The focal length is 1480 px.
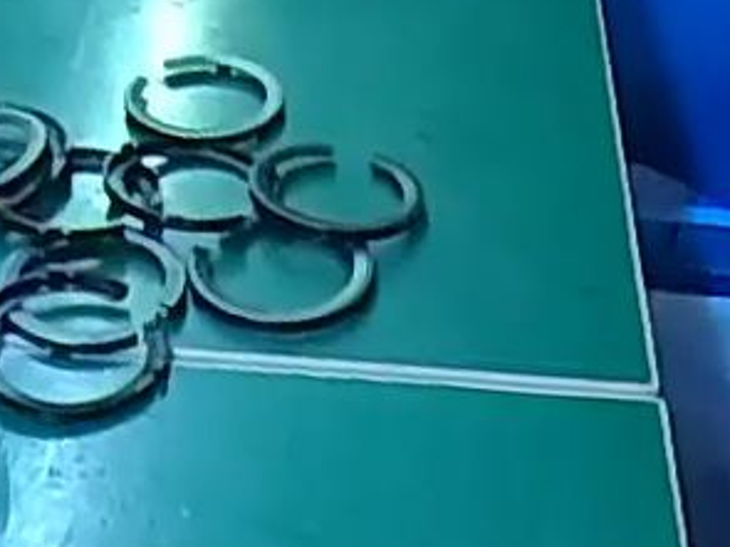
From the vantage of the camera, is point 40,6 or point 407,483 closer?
point 407,483

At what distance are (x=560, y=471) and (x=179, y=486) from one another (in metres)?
0.092

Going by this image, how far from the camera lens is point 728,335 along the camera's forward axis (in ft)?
2.819

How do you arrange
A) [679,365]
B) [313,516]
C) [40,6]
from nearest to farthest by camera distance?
[313,516]
[40,6]
[679,365]

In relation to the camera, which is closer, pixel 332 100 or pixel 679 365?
pixel 332 100

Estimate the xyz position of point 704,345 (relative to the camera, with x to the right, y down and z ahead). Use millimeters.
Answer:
(193, 41, 860)

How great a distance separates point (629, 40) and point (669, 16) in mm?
39

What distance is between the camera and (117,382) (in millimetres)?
372

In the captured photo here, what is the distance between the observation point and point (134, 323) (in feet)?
1.261

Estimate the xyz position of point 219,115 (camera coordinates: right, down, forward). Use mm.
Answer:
(-46, -50, 462)

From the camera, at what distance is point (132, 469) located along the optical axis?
0.348 m

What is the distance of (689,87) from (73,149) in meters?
0.949

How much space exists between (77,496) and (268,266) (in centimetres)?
10.8

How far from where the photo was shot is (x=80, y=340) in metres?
0.382

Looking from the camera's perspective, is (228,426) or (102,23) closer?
(228,426)

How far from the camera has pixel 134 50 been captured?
49.3 centimetres

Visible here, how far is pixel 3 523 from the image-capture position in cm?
33.2

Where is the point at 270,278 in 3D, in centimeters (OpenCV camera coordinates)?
(-2.7, 0.1, 42.2)

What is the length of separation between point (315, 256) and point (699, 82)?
94.1cm

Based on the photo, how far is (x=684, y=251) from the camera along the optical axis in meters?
0.937

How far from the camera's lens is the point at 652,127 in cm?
133.3

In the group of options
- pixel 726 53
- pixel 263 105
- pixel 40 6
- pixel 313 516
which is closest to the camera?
pixel 313 516

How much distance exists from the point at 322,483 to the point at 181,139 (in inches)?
5.64
